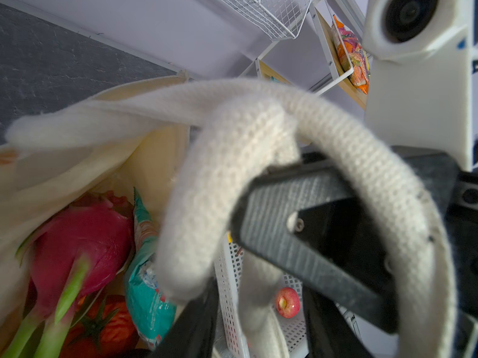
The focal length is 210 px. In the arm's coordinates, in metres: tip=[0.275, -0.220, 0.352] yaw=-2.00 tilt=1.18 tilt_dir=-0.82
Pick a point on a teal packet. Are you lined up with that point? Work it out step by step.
Teal packet: at (147, 287)
Where the gripper would land if it went straight down: (255, 291)
Error right in the image ≈ 0.004 m
Error up in the image ≈ 0.012 m
Image right, in the arm's axes = (cos(yaw), sin(yaw)) = (cos(-2.00), sin(-2.00)) = (-0.416, -0.909)
Image up, in the arm's axes = (-sin(yaw), cos(yaw)) = (0.909, -0.416)
Move = error right × image right + error up × image up = 0.004 × (-0.416, -0.909) + 0.012 × (0.909, -0.416) = (0.009, -0.009) m
New position = tip + move = (0.275, -0.220) + (0.009, -0.009) = (0.284, -0.229) m
Length of the move = √(0.009² + (-0.009)²) = 0.013 m
Lined up (within 0.02 m)? 0.013 < 0.02, so yes
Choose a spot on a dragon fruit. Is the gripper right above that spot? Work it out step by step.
Dragon fruit: at (80, 239)
Where the gripper would land if it went straight down: (255, 291)
Error right in the image ≈ -0.058 m
Error up in the image ≈ 0.050 m
Image right, in the arm's axes = (cos(yaw), sin(yaw)) = (cos(-2.00), sin(-2.00)) = (-0.416, -0.909)
Image up, in the arm's axes = (-sin(yaw), cos(yaw)) = (0.909, -0.416)
Move = error right × image right + error up × image up = -0.058 × (-0.416, -0.909) + 0.050 × (0.909, -0.416) = (0.070, 0.032) m
New position = tip + move = (0.275, -0.220) + (0.070, 0.032) = (0.345, -0.188) m
Length of the move = √(0.070² + 0.032²) = 0.077 m
Lined up (within 0.02 m)? 0.077 ≥ 0.02, so no
